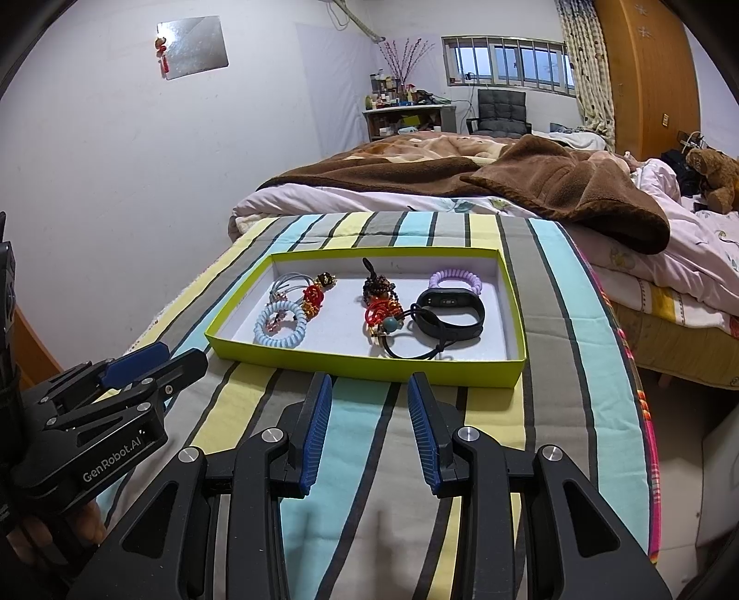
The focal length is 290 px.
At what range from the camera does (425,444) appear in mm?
82

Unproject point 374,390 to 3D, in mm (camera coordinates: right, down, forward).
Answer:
(5, 62, 212)

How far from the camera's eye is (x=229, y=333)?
0.914 ft

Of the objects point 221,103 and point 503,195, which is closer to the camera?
point 503,195

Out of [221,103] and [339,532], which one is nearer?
[339,532]

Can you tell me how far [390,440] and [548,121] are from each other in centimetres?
276.2

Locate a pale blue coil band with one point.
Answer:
(280, 324)

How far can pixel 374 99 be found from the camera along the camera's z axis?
2.082 meters

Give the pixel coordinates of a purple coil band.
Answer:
[455,280]

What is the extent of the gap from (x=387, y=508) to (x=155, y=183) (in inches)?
56.59

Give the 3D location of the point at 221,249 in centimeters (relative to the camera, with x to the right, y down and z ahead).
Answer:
(-79.4, -32.7, 137.2)

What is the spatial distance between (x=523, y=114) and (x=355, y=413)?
102.64 inches

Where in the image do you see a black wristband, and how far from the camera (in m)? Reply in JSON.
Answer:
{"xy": [450, 311], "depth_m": 0.261}

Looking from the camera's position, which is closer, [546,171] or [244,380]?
[244,380]

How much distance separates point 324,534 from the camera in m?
0.131

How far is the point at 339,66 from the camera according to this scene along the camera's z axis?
1.673 metres

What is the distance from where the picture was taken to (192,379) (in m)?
0.141

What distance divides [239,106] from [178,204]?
25.85 inches

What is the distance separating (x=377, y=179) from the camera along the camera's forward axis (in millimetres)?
752

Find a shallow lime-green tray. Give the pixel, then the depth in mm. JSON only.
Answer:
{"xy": [364, 363], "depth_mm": 202}

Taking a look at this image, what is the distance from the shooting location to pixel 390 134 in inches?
87.33
